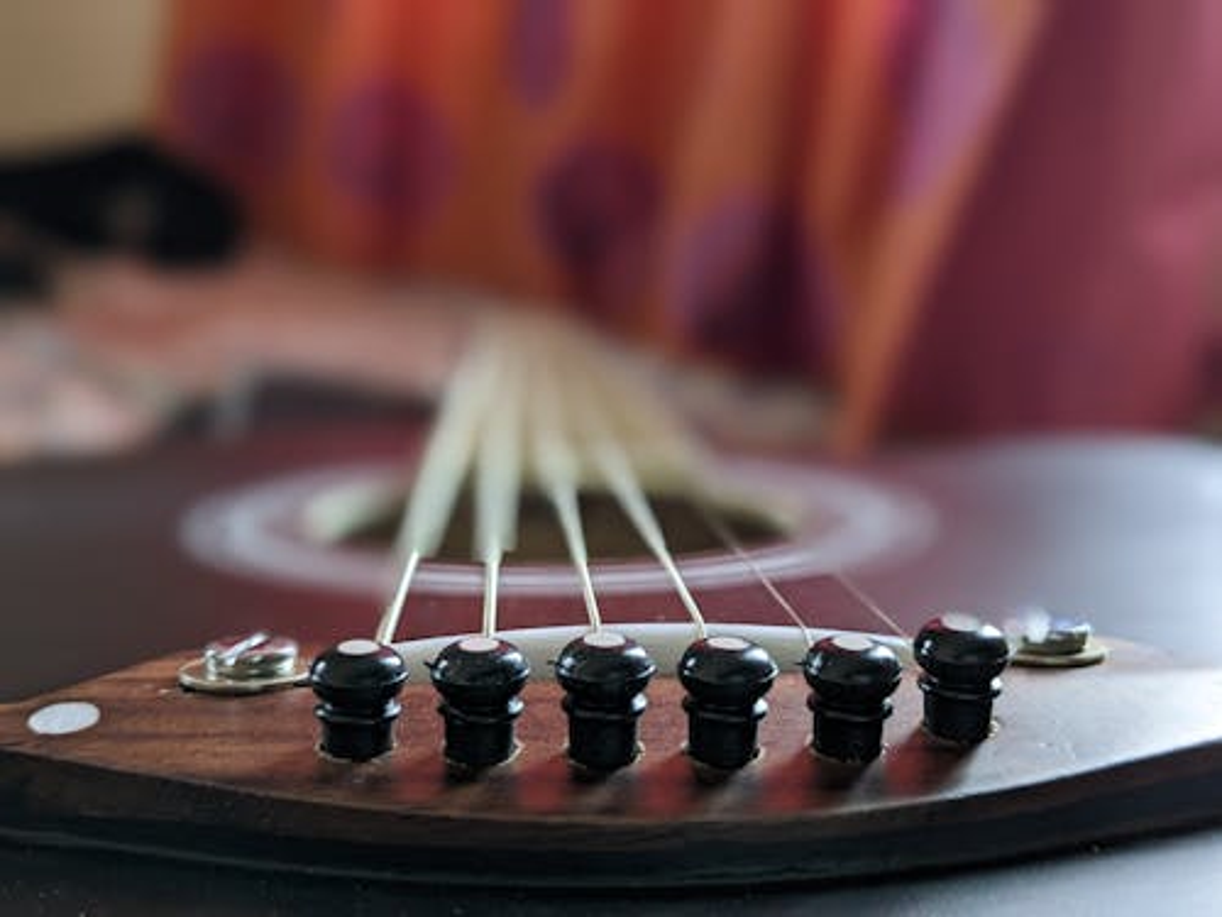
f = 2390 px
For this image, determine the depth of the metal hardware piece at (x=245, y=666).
approximately 22.2 cm

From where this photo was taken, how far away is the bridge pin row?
approximately 20.5 cm

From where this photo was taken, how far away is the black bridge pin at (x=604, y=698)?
approximately 20.5 cm

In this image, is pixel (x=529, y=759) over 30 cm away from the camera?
no

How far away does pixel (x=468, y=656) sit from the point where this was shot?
approximately 20.7 cm

